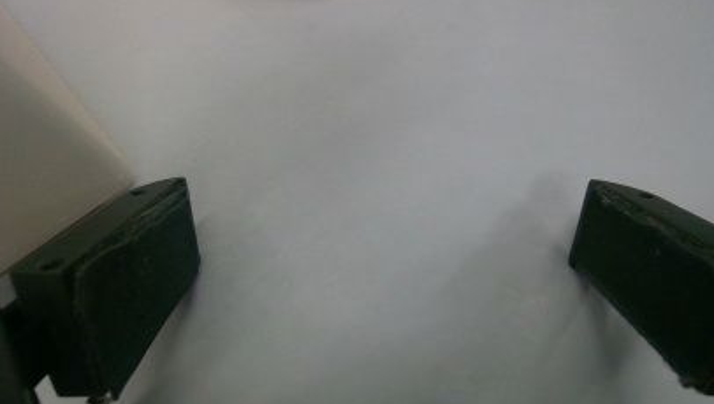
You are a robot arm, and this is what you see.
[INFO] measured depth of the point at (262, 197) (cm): 10.5
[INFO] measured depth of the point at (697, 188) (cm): 11.1
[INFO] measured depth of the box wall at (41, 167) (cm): 8.1
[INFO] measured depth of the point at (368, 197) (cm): 10.6
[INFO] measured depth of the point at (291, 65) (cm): 12.3
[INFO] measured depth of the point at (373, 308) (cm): 9.4
